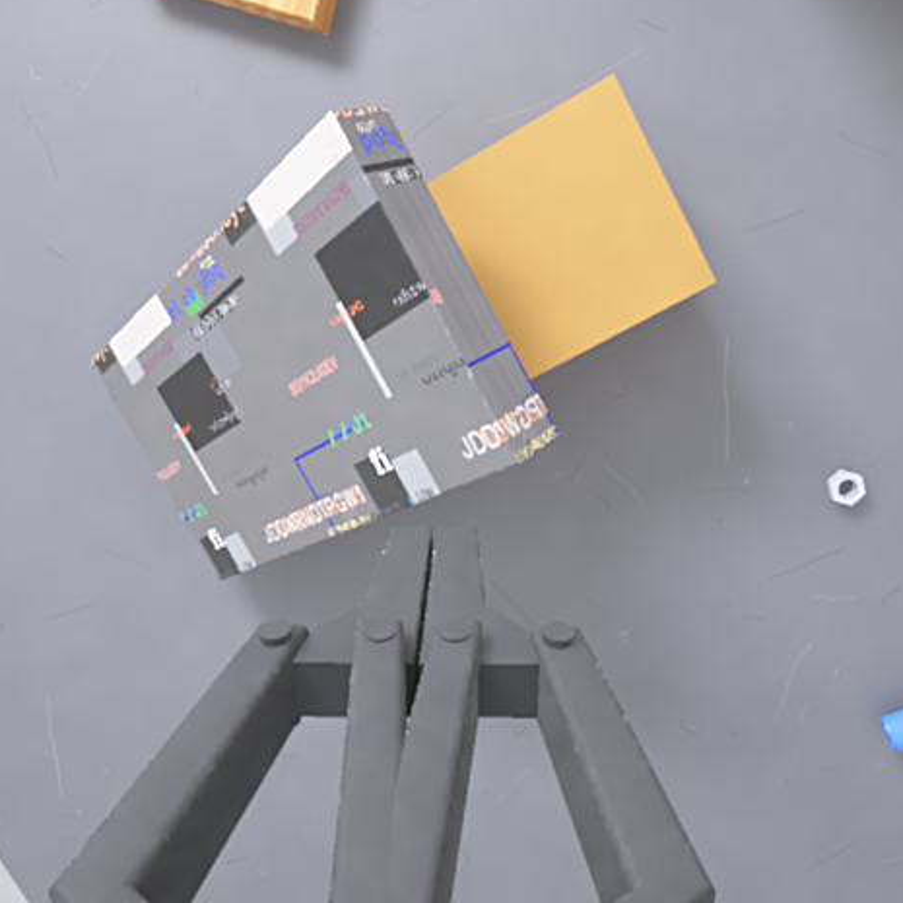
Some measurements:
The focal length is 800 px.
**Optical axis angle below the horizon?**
~75°

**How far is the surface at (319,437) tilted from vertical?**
~59°

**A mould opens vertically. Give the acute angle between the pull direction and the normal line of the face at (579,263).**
~0°

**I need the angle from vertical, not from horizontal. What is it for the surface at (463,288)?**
~31°

